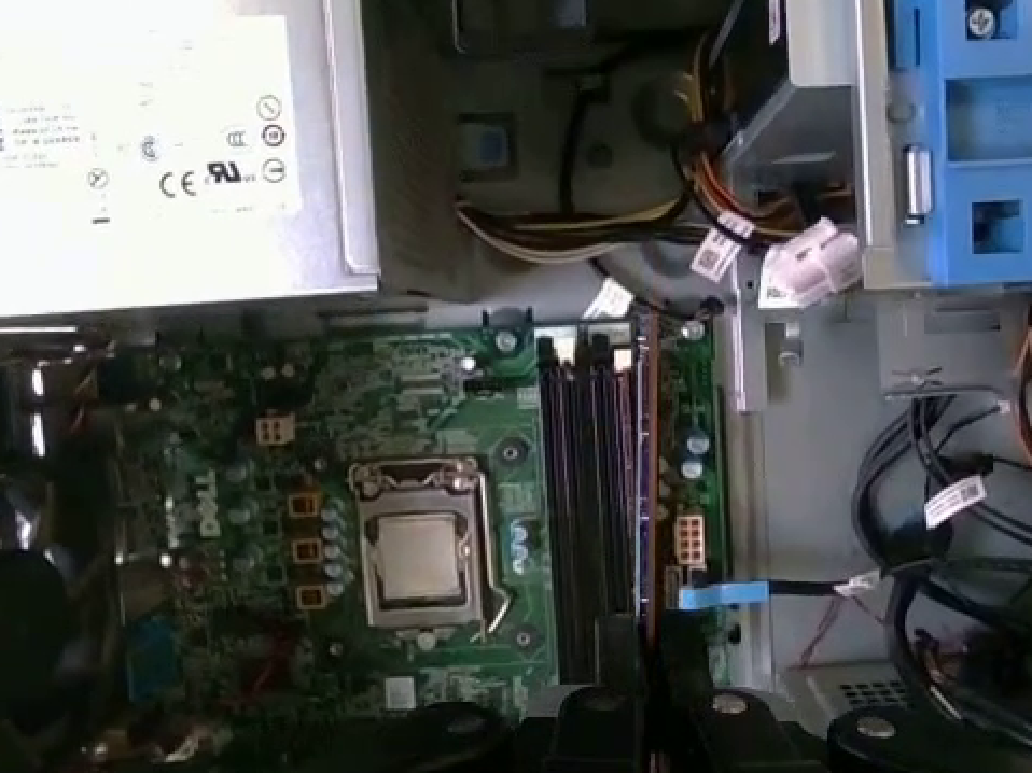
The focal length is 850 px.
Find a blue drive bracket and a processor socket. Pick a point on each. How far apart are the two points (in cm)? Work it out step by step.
Blue drive bracket: at (1013, 57), depth: about 17.2 cm
Processor socket: at (423, 504), depth: about 33.2 cm
Offset in the image plane: about 18.8 cm
Depth offset = 33.2 - 17.2 = 16.0 cm
Straight-line distance = sqrt(offset in the image plane^2 + depth offset^2) = sqrt(18.8^2 + 16.0^2) = 24.7 cm
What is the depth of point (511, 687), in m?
0.342
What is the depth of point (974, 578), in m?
0.340
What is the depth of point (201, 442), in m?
0.335
